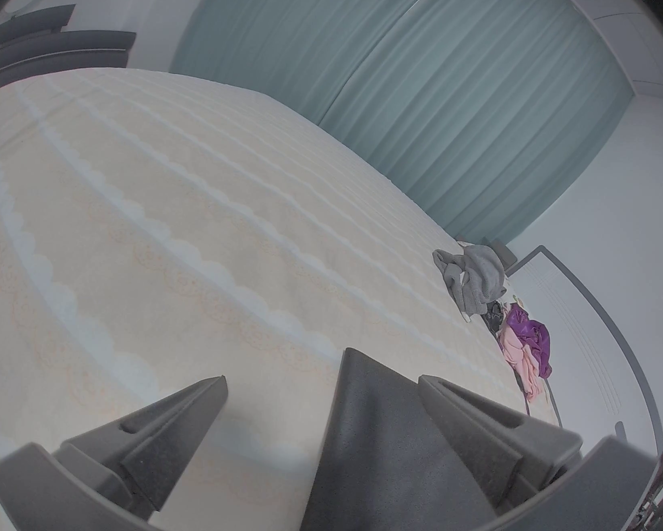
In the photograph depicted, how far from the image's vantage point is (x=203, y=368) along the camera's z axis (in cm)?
8.8

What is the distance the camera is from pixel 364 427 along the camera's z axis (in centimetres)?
10.2

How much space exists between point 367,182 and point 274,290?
1.933ft

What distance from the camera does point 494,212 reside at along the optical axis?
135.1cm

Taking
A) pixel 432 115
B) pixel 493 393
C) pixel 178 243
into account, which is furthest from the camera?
pixel 432 115

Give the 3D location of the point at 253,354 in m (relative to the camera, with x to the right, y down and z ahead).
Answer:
(-0.045, 0.051, 0.109)

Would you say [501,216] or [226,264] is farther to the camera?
[501,216]

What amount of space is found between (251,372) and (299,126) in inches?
33.04

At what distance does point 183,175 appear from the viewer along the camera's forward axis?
0.552 feet

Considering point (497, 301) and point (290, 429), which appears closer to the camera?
point (290, 429)

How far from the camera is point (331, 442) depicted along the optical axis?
92 mm

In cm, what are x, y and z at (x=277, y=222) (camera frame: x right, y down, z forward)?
(-5.4, -4.4, 20.6)

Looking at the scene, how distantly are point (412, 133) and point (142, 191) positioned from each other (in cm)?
153.7

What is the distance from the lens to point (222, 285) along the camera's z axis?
126mm

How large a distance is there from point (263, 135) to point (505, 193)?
1696 mm

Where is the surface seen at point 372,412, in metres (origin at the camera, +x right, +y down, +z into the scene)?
(0.027, 0.091, 0.111)

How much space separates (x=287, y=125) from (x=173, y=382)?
0.723 metres

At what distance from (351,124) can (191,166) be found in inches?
55.74

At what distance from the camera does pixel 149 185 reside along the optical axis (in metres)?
0.135

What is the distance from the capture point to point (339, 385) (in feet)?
0.411

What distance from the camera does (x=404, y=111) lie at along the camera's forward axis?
1164 millimetres

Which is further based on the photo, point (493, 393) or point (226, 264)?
point (493, 393)

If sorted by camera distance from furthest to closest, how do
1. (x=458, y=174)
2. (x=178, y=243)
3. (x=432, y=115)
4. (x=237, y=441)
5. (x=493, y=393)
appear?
1. (x=458, y=174)
2. (x=432, y=115)
3. (x=493, y=393)
4. (x=178, y=243)
5. (x=237, y=441)
